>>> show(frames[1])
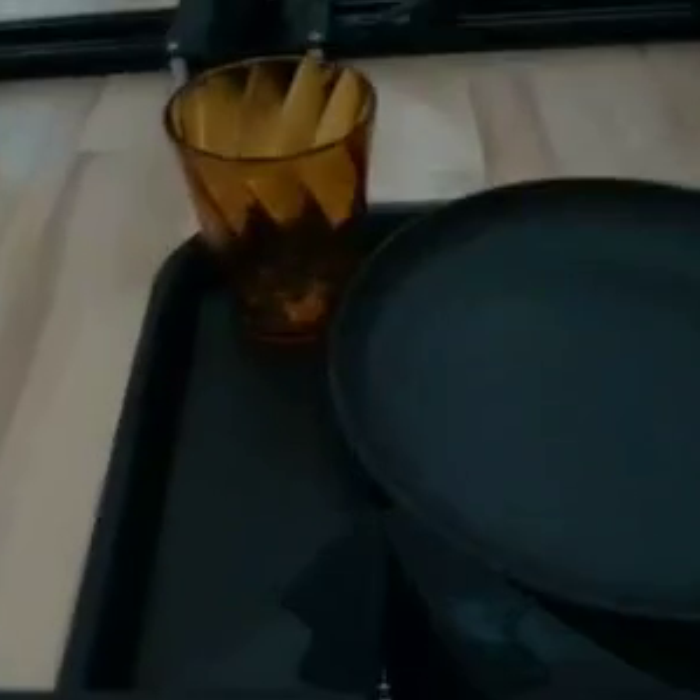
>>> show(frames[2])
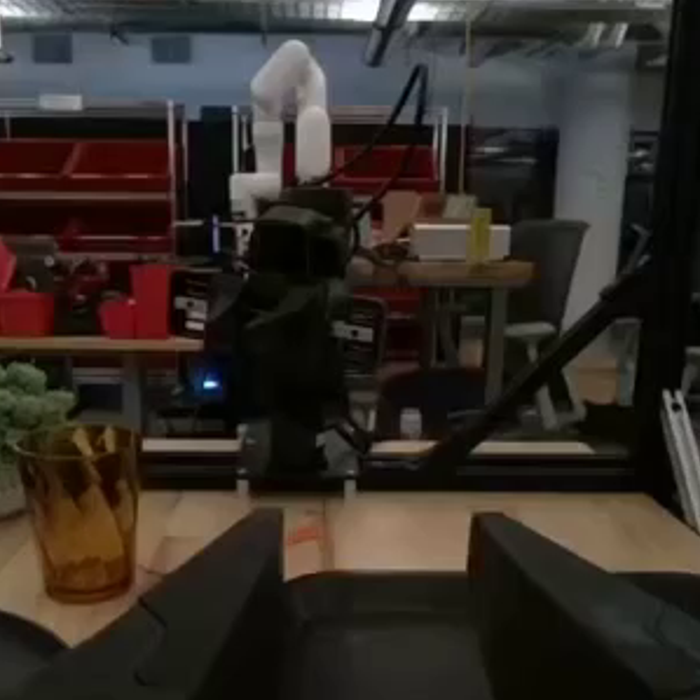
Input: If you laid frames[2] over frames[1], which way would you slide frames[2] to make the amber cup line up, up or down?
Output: up
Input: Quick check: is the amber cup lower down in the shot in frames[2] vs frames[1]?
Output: yes
